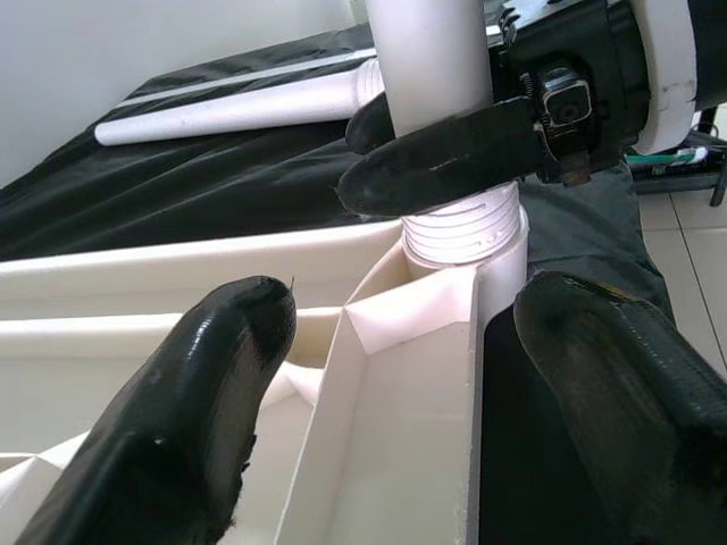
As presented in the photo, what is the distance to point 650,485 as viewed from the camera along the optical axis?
2.45 inches

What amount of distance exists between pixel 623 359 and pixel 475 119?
95 millimetres

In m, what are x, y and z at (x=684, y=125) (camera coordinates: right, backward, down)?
(0.094, -0.137, -0.043)

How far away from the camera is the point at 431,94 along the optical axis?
151 mm

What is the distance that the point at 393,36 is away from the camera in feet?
0.478

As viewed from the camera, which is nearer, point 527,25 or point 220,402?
point 220,402

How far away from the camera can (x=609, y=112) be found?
0.456 feet

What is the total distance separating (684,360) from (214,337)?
0.066 m

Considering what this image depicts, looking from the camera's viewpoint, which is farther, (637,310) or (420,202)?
(420,202)

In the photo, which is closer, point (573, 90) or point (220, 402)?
point (220, 402)

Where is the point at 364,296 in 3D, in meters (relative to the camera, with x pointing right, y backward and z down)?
(-0.002, -0.186, 0.011)

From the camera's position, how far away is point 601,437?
2.80 inches

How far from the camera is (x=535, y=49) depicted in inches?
5.41

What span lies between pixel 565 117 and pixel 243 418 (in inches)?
4.85

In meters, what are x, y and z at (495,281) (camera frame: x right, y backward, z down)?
(0.052, -0.189, 0.005)

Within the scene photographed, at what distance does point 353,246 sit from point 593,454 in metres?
0.166

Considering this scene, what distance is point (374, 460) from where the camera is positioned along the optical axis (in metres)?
0.153

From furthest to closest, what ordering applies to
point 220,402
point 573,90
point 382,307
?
1. point 382,307
2. point 573,90
3. point 220,402

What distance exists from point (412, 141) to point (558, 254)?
0.371ft

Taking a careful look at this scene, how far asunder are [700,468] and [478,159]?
107 mm

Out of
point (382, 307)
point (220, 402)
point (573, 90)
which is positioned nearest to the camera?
point (220, 402)

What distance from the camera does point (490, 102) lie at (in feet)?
0.510

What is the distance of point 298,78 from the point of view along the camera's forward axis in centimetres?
52.6
